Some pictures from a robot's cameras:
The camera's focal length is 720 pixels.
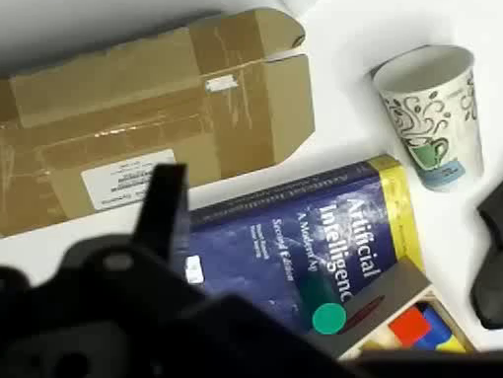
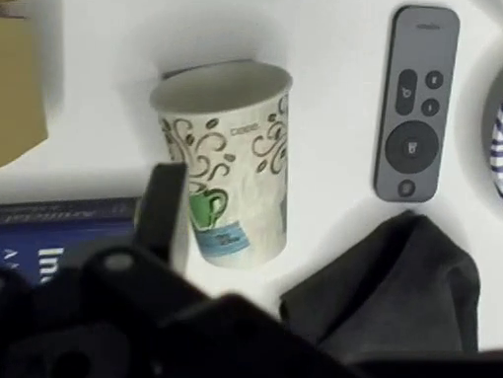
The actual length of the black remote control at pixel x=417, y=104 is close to one hundred forty millimetres.
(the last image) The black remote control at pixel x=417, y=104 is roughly forty-nine millimetres across.
